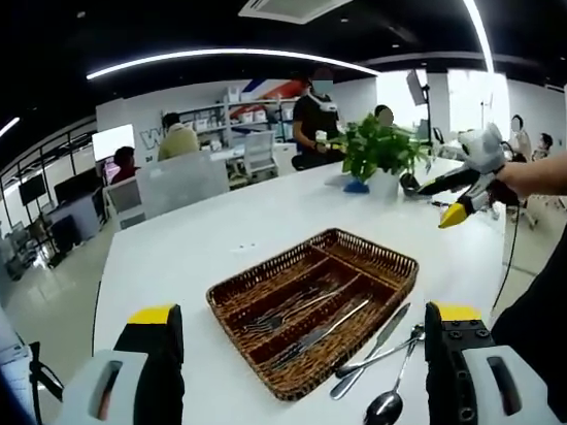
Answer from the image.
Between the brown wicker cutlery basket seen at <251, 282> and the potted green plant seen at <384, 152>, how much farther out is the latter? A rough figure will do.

27 centimetres

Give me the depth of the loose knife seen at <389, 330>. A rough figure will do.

29 centimetres

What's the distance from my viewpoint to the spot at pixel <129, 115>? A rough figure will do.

355 centimetres

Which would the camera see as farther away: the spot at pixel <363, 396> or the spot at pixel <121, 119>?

the spot at pixel <121, 119>

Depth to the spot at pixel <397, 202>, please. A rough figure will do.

77 centimetres

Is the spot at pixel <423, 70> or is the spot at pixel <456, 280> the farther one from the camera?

the spot at pixel <423, 70>

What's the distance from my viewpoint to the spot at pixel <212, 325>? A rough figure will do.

36 centimetres

